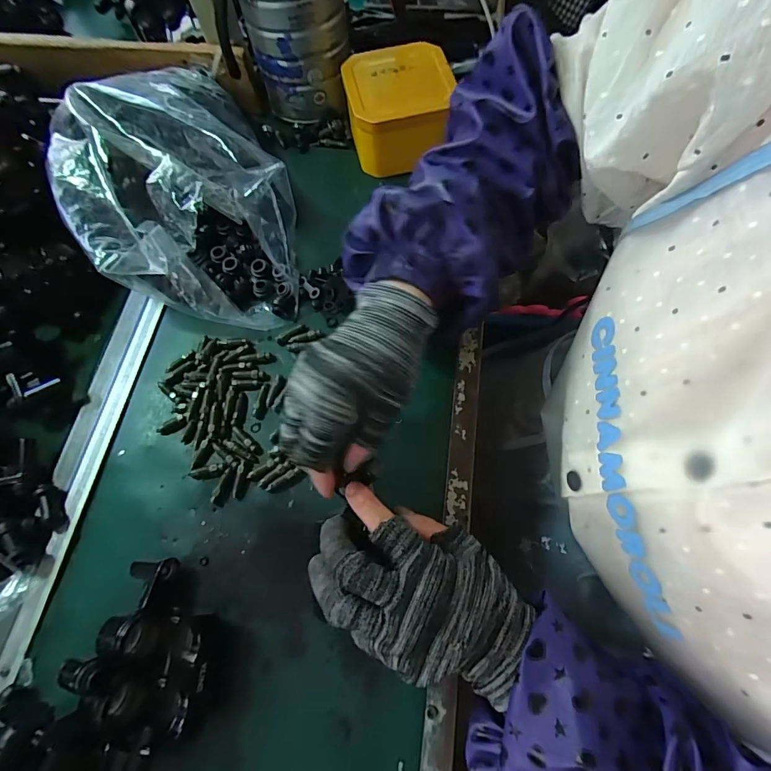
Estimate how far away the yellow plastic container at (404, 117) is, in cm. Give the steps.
Opposite edges: (398, 45), (398, 175)
True size ≈ 12.9 cm
Size in the image = 175 - 45 = 130 px
Focal length ≈ 420 px
Depth = focal length × true size / size in the image = 420 × 12.9 / 130 = 41.7 cm
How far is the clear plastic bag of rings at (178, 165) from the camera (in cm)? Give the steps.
Opposite edges: (195, 67), (195, 317)
True size ≈ 22.4 cm
Size in the image = 317 - 67 = 250 px
Depth = focal length × true size / size in the image = 420 × 22.4 / 250 = 37.6 cm
